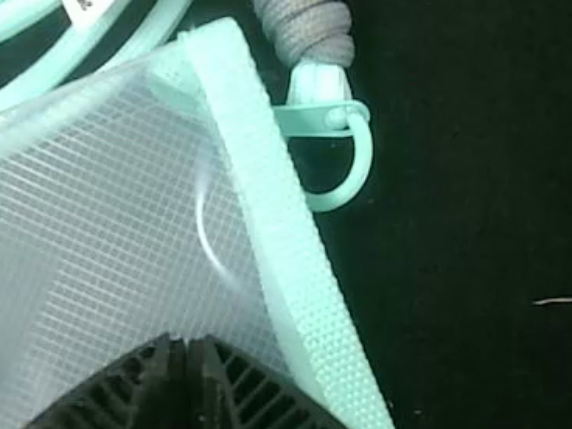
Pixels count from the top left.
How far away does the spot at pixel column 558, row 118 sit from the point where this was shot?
The z-distance from the camera to the spot at pixel column 558, row 118 is 0.149 meters.

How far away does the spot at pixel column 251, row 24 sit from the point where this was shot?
The z-distance from the camera to the spot at pixel column 251, row 24 is 0.150 meters.

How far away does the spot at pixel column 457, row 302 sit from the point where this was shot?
The z-distance from the camera to the spot at pixel column 457, row 302 is 0.143 meters.

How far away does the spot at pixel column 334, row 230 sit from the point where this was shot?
The z-distance from the camera to the spot at pixel column 334, row 230 is 0.144 meters.

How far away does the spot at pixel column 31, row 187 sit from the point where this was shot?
The z-distance from the camera to the spot at pixel column 31, row 187 is 0.138 meters.

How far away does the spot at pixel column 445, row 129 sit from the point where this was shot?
The z-distance from the camera to the spot at pixel column 445, row 129 is 0.148 meters.

